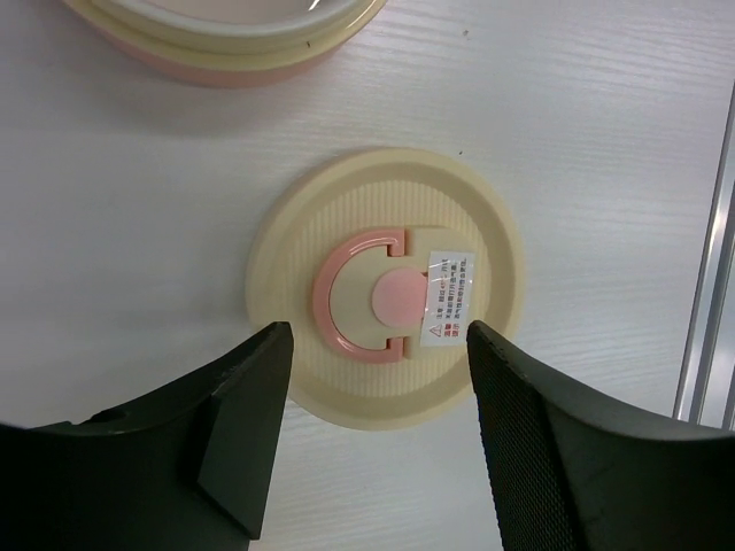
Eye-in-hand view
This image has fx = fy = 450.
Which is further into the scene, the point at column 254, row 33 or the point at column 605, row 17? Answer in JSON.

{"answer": "point at column 605, row 17"}

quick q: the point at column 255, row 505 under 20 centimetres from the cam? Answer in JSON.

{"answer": true}

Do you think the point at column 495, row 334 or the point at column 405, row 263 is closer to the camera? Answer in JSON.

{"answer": "point at column 495, row 334"}

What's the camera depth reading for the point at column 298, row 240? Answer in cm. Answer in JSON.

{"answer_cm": 17.8}

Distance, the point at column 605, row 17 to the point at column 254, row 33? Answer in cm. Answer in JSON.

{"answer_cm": 17.1}

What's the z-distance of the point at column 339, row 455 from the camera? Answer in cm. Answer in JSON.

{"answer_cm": 20.6}

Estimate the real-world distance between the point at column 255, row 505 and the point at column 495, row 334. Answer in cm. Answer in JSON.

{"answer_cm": 7.7}

